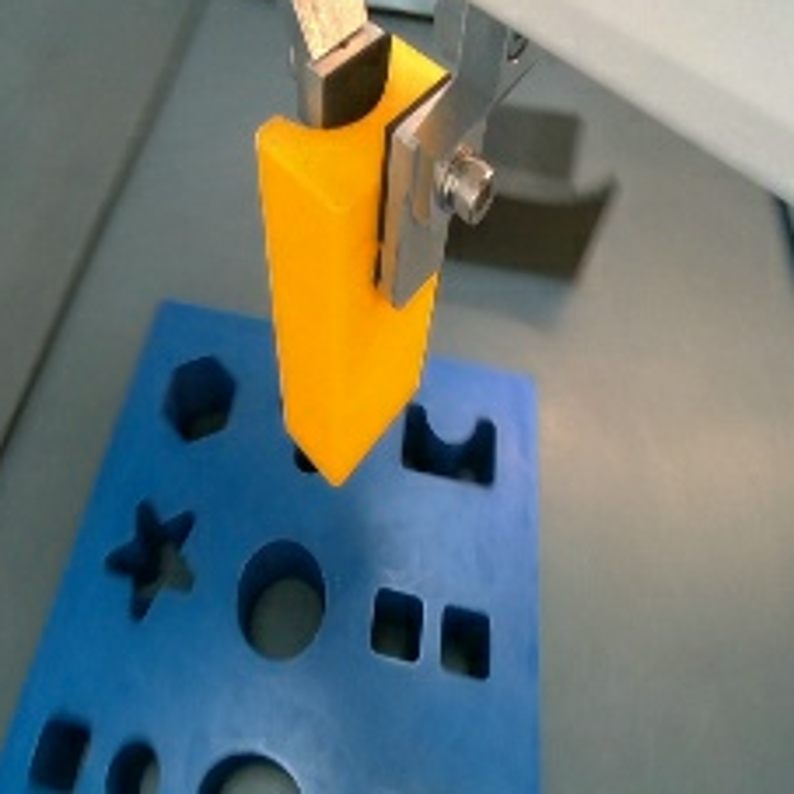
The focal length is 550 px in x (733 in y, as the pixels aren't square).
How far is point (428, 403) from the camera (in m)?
0.308
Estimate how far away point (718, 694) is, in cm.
29.3
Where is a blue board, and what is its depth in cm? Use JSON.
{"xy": [204, 540], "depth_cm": 27.4}
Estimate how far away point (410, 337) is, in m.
0.183
